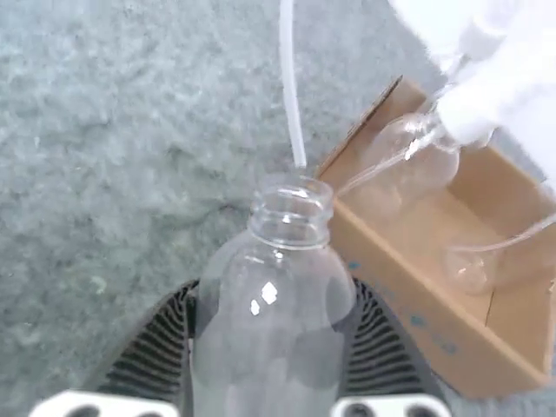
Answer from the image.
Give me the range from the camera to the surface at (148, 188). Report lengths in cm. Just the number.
21
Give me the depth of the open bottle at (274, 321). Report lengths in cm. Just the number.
10
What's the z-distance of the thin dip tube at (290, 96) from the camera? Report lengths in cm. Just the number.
29
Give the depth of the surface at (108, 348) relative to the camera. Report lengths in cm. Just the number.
17
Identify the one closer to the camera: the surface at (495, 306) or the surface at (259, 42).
surface at (495, 306)
